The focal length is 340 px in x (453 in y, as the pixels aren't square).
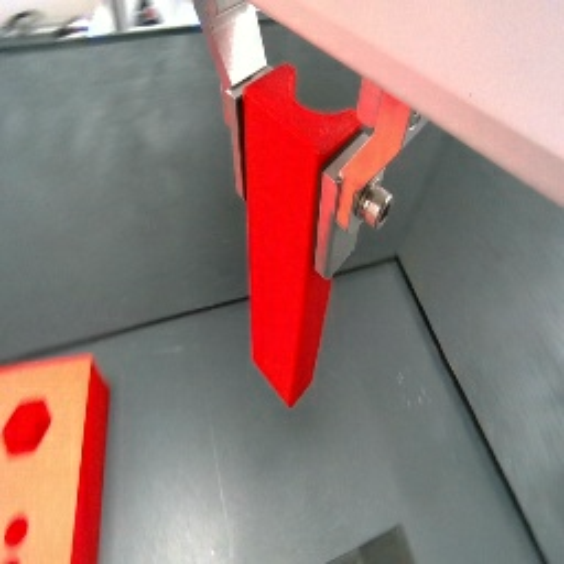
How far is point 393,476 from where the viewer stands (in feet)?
1.03

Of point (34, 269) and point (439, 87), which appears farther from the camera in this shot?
point (34, 269)

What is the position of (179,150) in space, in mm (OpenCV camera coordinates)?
(-96, -98, 342)

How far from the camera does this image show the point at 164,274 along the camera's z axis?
1.173 ft

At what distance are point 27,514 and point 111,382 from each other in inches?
4.34

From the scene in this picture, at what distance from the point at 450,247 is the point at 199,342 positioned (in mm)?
287

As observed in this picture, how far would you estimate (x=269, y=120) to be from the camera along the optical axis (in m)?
0.12

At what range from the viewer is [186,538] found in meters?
0.28

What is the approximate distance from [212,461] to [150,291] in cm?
14.3

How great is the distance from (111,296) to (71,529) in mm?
164

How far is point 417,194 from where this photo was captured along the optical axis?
41.5cm

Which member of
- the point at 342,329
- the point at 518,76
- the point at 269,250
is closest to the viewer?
the point at 518,76

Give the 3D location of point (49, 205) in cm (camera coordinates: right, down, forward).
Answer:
(-21.3, -5.4, 32.1)

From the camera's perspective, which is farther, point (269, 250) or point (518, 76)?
point (269, 250)

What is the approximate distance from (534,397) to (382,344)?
0.453 feet

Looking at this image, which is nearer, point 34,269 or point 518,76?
point 518,76

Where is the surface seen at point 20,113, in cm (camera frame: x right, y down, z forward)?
(-22.8, -11.3, 30.5)

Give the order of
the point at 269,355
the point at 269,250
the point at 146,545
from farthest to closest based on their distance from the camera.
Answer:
the point at 146,545 > the point at 269,355 > the point at 269,250

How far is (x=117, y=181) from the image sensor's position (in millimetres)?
333

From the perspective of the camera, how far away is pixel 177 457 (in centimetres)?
31.0

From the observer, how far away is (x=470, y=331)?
0.35 meters

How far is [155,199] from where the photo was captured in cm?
34.4

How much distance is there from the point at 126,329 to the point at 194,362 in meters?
0.08
